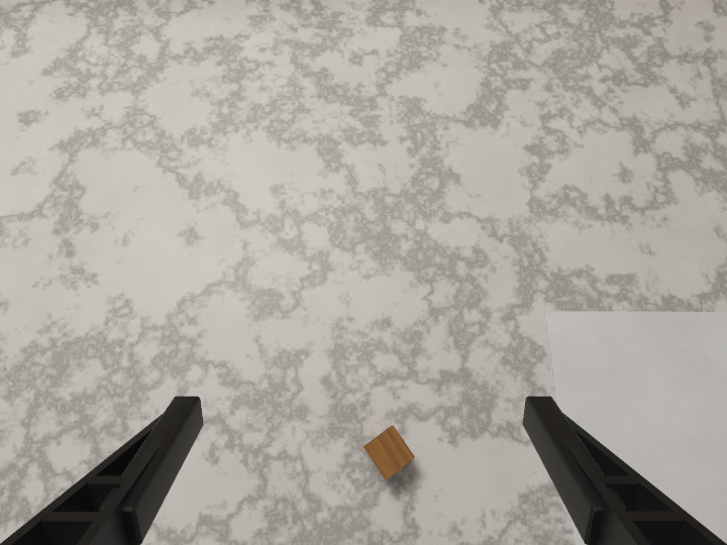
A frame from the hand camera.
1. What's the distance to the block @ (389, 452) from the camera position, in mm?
It's 320 mm away.
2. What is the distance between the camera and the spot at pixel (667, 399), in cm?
About 36 cm from the camera.
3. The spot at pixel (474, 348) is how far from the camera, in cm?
Its depth is about 37 cm.
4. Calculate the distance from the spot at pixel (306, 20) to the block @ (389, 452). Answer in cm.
It's about 42 cm.
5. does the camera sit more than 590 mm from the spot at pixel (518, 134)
no
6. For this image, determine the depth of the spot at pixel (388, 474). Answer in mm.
315 mm.
